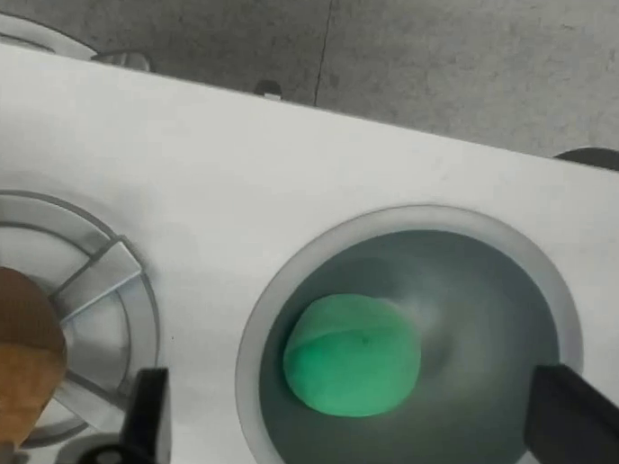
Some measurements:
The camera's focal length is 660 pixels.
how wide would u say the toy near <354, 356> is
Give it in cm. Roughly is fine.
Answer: Roughly 7 cm.
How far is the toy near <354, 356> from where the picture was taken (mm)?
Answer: The toy near <354, 356> sits about 304 mm away.
